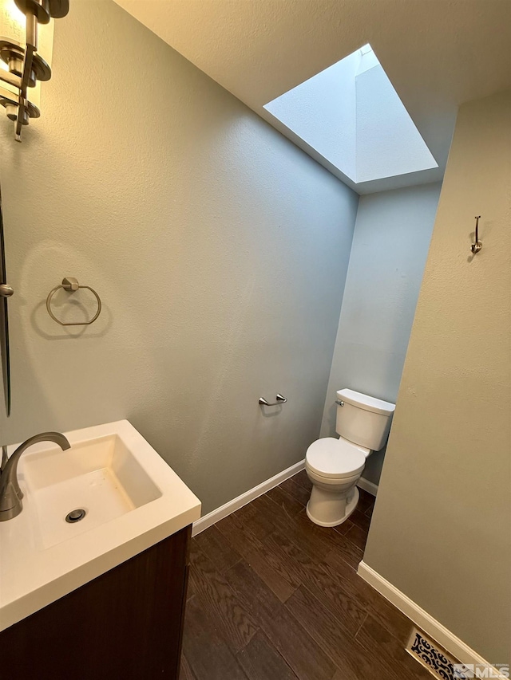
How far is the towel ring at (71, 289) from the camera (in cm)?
96.8
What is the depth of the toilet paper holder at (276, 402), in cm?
194.7
